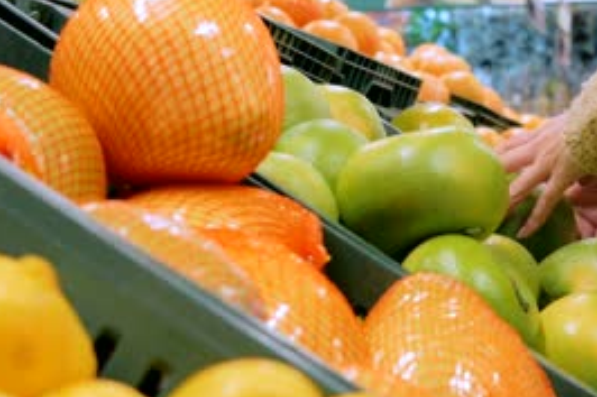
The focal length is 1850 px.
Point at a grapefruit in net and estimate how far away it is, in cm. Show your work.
Location: (173, 79)
Endpoints: (79, 7), (268, 151)
Size in the image = sqrt((268 - 79)**2 + (151 - 7)**2) = 238 px
Physical size ~ 15.8 cm
Depth = focal length * physical size / size in the image = 1850 * 15.8 / 238 = 122.8 cm
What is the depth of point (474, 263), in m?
1.369
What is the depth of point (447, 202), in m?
1.433
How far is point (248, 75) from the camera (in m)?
1.247
